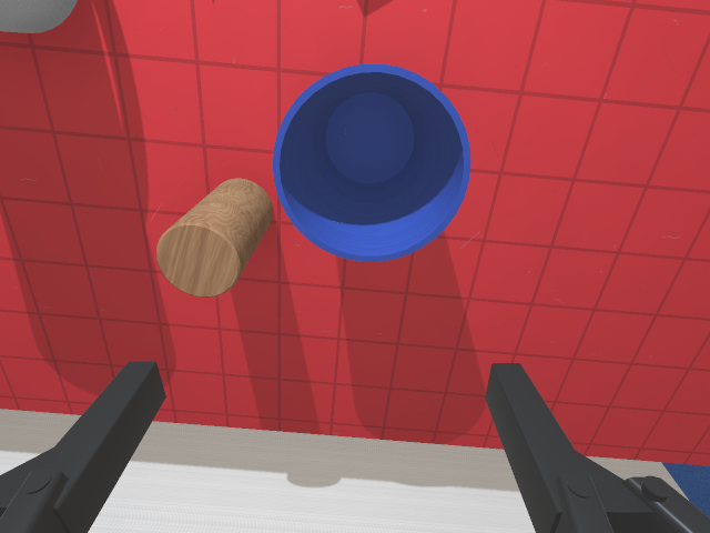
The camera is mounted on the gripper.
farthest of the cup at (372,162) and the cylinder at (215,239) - The cup.
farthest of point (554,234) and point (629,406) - Point (629,406).
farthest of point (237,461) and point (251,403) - Point (237,461).
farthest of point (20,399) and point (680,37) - Point (20,399).
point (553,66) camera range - 228 millimetres.
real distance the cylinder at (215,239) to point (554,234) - 218 millimetres.
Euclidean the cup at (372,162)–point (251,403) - 234 millimetres.
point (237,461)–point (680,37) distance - 536 millimetres.
